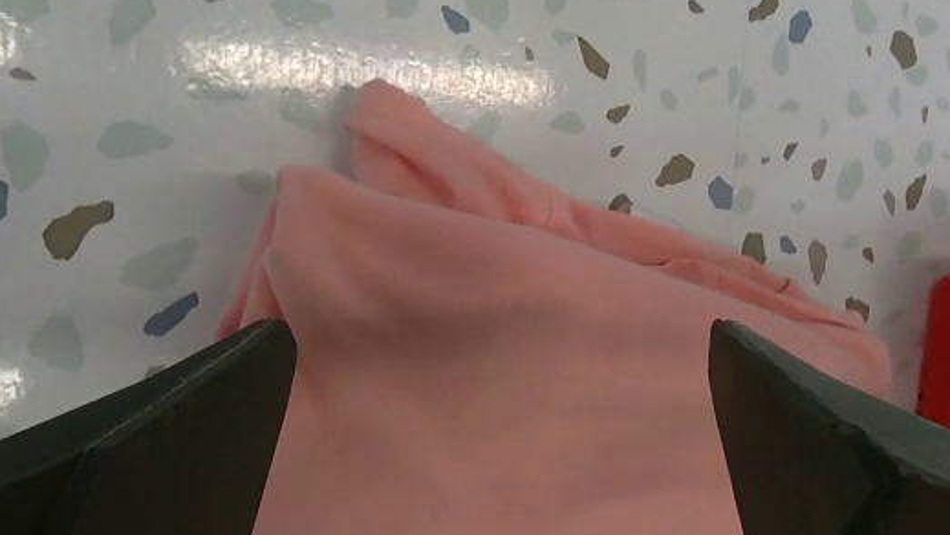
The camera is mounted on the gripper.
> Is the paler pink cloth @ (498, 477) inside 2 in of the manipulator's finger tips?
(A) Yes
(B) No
B
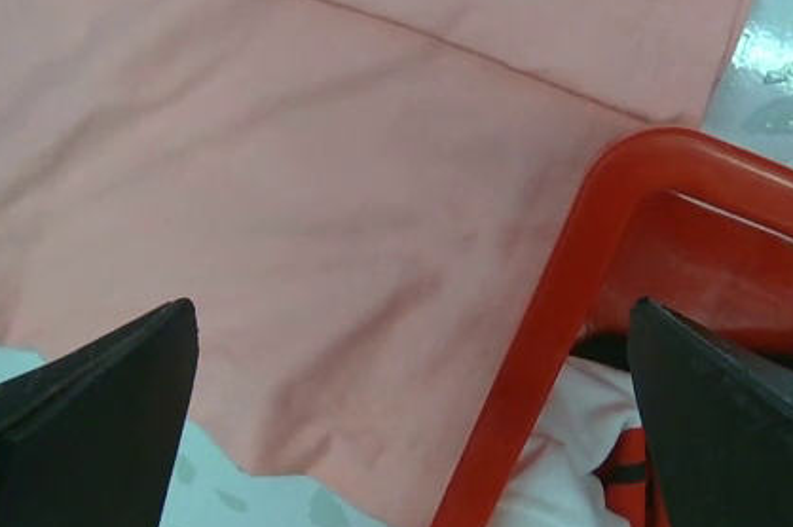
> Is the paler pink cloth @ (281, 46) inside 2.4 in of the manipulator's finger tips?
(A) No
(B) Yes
A
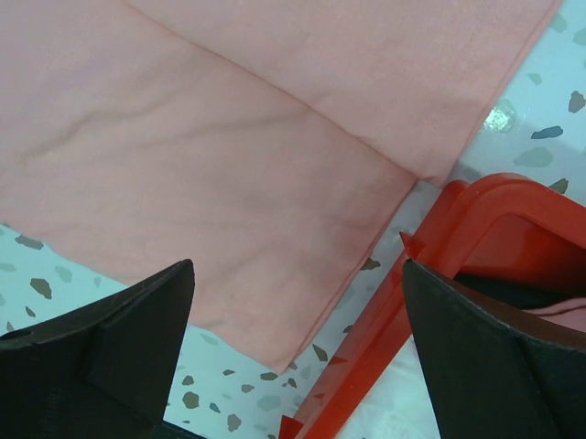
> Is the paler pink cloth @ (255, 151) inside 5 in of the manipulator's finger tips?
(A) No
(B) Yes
B
